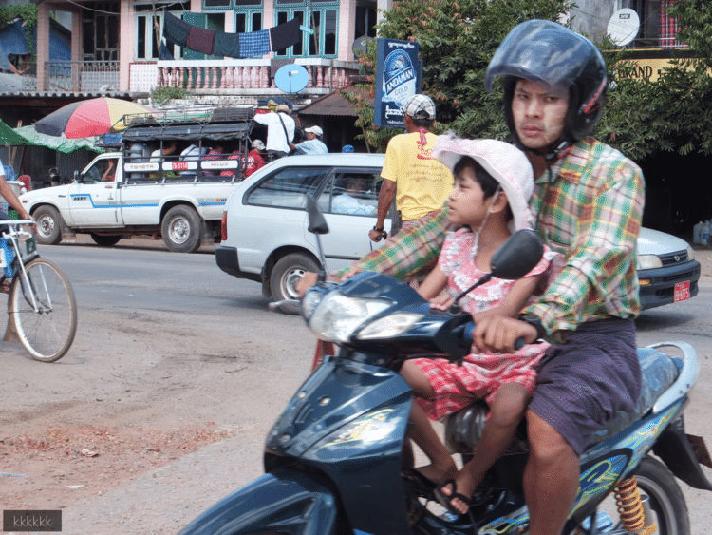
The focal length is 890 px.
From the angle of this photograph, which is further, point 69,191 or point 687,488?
point 69,191

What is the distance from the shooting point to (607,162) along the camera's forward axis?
8.51ft

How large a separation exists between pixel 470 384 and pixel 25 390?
406cm

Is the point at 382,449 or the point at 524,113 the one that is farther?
the point at 524,113

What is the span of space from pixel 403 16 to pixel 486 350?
54.1 ft

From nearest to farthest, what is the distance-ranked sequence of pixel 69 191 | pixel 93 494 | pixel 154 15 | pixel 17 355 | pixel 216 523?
pixel 216 523, pixel 93 494, pixel 17 355, pixel 69 191, pixel 154 15

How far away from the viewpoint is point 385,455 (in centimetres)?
216

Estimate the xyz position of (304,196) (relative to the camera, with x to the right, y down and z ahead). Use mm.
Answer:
(-535, -736, 9188)

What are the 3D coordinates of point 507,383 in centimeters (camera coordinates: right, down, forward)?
(43, 33, 255)

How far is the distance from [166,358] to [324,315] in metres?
4.89

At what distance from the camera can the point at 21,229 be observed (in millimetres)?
6699

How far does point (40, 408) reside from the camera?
538 cm

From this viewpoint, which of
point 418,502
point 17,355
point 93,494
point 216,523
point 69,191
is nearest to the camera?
point 216,523

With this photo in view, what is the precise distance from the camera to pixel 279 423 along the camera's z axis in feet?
7.49

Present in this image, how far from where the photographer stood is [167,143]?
58.3 ft

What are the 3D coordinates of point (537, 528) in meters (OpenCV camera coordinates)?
(0.50, 0.72, 2.46)

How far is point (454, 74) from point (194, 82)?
10831 mm

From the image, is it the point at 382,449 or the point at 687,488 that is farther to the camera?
the point at 687,488

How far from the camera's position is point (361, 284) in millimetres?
2305

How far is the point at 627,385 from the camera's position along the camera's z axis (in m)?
2.55

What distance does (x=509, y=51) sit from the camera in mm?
2688

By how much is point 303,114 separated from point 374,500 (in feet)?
69.2

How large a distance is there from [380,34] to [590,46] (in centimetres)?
1653
